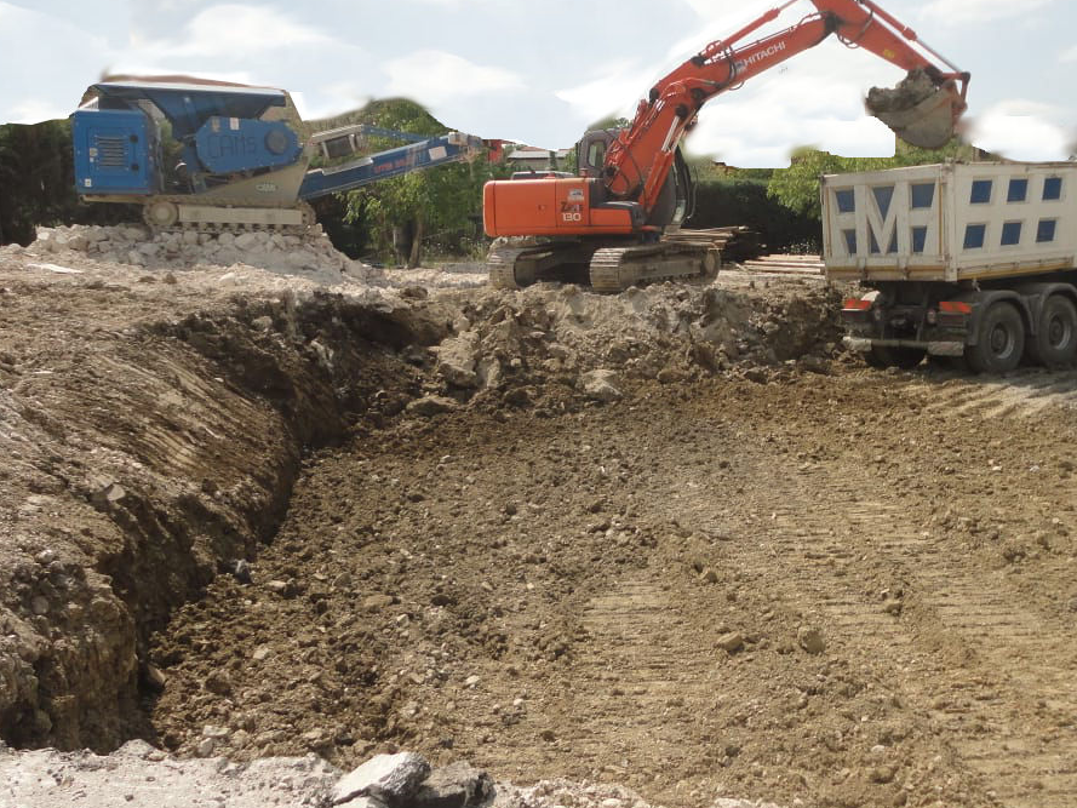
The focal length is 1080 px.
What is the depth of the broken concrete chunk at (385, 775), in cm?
354.5
